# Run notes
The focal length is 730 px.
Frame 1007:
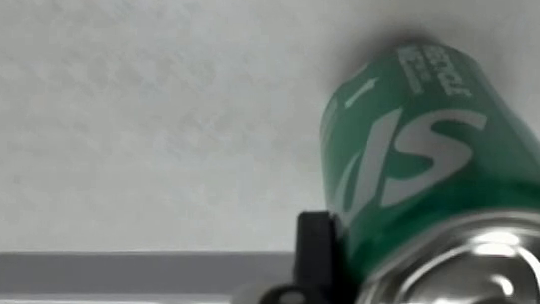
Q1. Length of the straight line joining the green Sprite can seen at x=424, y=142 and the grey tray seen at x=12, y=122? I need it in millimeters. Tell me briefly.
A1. Straight line: 152 mm.

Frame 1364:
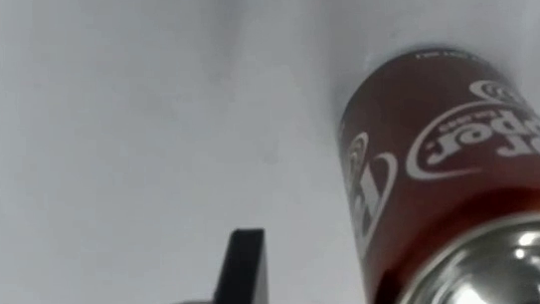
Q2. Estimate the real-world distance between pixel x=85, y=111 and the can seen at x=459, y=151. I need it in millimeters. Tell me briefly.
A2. It's about 128 mm.

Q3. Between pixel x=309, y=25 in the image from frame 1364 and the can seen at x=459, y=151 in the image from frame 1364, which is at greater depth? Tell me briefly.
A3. Pixel x=309, y=25 in the image from frame 1364 is the farther one.

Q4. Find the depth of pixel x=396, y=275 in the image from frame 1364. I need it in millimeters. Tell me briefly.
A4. It's 132 mm away.

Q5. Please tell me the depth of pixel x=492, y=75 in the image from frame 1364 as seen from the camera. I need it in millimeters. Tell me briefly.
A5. I'd say 196 mm.

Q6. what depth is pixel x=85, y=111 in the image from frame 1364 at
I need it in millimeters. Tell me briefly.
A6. Somewhere near 229 mm.

